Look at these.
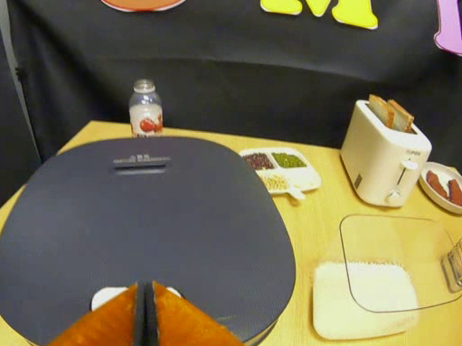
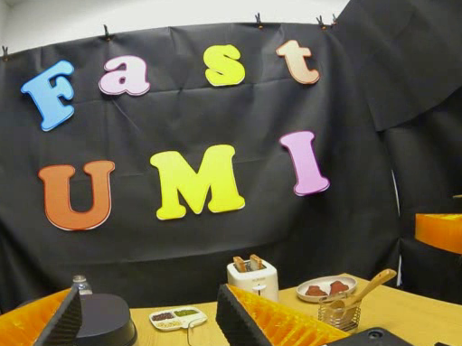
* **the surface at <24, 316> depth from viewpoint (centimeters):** 9.0
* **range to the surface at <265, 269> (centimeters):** 78.4
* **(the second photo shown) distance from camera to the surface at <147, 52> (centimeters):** 119.7
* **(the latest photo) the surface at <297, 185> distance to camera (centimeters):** 117.4
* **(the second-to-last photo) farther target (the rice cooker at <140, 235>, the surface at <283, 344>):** surface at <283, 344>
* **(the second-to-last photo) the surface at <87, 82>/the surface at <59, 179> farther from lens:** surface at <87, 82>
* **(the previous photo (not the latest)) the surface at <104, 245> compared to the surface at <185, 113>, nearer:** surface at <104, 245>
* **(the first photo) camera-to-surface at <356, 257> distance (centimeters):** 42.2
